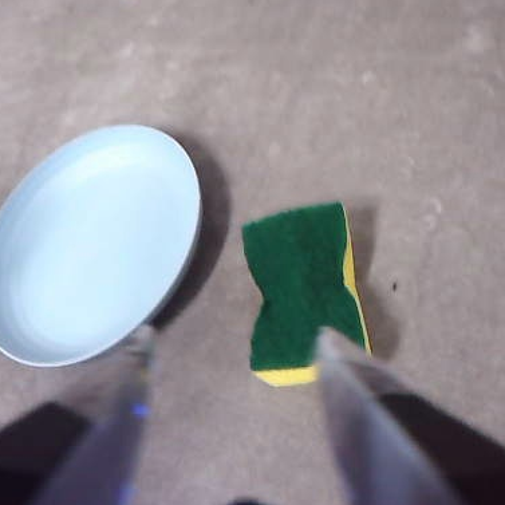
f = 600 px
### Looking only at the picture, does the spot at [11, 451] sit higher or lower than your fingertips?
Lower

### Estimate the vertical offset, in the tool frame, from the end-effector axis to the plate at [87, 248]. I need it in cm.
Down by 11.5 cm

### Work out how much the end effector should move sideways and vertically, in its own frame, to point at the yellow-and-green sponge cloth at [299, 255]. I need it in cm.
Right by 3.8 cm / down by 7.2 cm

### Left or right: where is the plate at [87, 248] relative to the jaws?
Left

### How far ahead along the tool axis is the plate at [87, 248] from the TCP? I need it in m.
0.328 m

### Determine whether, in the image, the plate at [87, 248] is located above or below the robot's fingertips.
Above

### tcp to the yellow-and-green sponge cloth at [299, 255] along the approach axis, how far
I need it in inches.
8.5 in

